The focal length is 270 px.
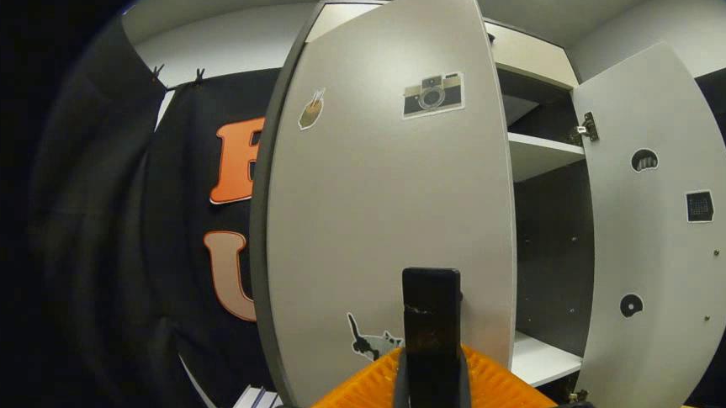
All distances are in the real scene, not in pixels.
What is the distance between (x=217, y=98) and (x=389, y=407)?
918mm

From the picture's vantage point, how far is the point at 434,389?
11.0cm

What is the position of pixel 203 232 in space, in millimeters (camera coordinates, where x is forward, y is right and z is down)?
(670, -465, 81)

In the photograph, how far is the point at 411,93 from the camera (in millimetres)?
180

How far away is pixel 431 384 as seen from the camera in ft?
0.365

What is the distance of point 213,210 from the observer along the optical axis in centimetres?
67.3

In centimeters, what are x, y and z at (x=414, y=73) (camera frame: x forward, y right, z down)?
(18.2, 3.3, -11.4)

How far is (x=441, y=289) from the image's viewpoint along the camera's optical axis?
0.117 m

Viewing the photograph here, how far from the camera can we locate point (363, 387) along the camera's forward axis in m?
0.091

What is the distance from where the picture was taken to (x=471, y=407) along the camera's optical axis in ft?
0.221

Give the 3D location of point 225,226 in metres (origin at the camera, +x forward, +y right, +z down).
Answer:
(0.667, -0.379, 0.062)

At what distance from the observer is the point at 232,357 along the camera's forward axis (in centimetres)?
63.9

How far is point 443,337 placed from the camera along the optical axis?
11.5cm
